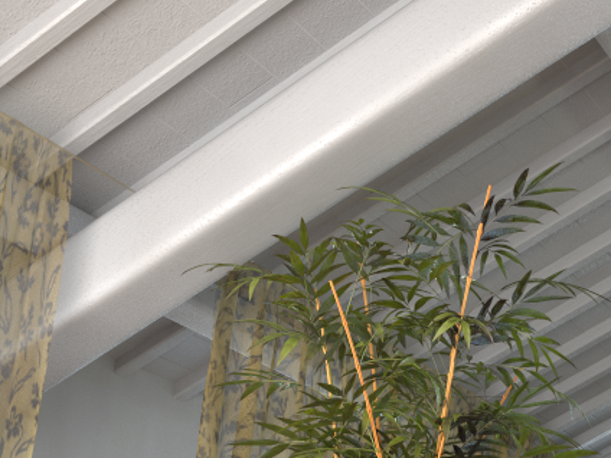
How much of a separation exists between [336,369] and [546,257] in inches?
143

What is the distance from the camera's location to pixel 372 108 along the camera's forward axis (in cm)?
402

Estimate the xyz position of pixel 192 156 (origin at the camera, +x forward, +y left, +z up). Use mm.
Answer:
(4368, 376, 240)

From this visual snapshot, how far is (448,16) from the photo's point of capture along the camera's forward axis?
3.98 meters

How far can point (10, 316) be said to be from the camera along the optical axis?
9064 mm

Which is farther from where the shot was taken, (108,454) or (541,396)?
(541,396)

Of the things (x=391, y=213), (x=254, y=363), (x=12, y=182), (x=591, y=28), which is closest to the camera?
(x=591, y=28)

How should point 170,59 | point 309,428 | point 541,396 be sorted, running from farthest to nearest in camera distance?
point 541,396
point 170,59
point 309,428

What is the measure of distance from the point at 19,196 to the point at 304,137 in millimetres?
5495

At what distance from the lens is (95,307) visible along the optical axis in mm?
4415

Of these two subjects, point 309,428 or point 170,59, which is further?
point 170,59

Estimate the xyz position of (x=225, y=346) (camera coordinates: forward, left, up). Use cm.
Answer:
(1346, 84, -124)

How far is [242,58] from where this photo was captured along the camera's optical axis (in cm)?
450

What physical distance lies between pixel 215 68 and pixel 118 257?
2.40 ft

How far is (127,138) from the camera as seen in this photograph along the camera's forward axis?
15.3 feet

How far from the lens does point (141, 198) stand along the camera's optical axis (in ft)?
14.5

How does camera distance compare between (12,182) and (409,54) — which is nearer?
(409,54)

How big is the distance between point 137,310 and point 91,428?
1.31 meters

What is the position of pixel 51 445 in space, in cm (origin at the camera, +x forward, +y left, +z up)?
(540, 106, -91)

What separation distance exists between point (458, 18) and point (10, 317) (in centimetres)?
583

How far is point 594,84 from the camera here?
517 centimetres

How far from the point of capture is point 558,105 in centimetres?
522

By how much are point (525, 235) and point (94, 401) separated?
208 centimetres
